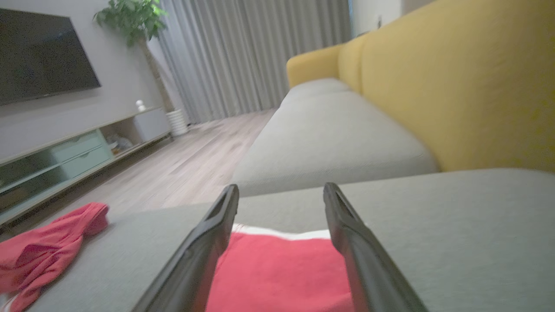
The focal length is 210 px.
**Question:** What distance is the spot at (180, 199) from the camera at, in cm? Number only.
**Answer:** 131.9

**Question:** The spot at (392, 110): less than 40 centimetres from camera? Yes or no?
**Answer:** No

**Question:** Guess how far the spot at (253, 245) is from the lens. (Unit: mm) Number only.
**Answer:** 233

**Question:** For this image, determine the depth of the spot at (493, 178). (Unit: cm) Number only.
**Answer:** 32.9

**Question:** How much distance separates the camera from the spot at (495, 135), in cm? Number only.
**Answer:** 40.4

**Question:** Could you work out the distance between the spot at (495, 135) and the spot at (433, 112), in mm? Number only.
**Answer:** 158

